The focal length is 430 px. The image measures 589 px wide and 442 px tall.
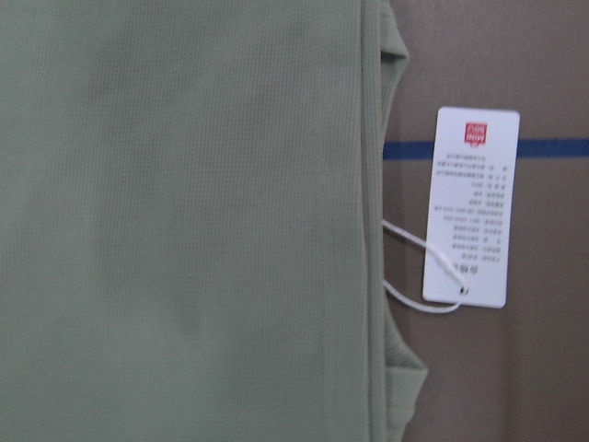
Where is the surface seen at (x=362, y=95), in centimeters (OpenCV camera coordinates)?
(3.4, -6.3, 21.6)

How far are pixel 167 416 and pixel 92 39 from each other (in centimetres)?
20.6

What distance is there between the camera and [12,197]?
229 millimetres

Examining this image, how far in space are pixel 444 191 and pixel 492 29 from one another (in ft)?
0.29

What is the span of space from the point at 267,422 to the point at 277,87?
6.63 inches

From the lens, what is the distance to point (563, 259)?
0.688 ft

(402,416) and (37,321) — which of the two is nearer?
(402,416)

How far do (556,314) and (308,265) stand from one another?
124 millimetres

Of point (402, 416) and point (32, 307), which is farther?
point (32, 307)

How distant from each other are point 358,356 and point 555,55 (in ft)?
0.60

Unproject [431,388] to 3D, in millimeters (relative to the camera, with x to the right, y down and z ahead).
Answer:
(67, 84, 212)

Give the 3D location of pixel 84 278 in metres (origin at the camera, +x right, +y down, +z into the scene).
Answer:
(-0.112, 0.031, 0.225)

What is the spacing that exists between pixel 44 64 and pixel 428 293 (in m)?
0.24

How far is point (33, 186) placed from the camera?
0.23 m

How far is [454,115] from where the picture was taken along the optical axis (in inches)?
8.60

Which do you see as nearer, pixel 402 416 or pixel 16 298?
pixel 402 416

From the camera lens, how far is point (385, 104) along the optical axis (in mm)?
223

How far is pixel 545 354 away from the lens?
20.8 centimetres

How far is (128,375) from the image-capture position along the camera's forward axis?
0.22 m

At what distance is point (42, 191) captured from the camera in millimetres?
228

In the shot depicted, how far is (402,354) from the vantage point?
210mm
